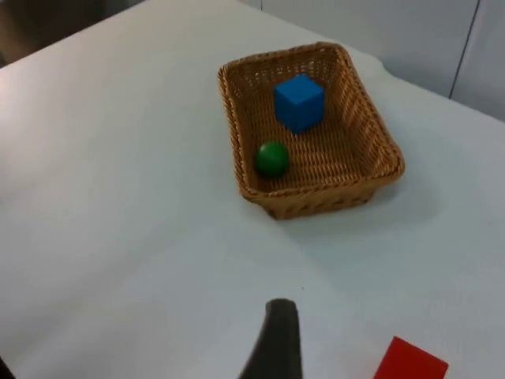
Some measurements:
What's farther from the viewpoint: the red cube seen at (411, 361) or the basket seen at (316, 201)?
The basket is further.
width of the basket seen at (316, 201)?
7.4 inches or so.
Distance, the red cube seen at (411, 361) to the basket seen at (316, 201)?
That's roughly 8.2 inches.
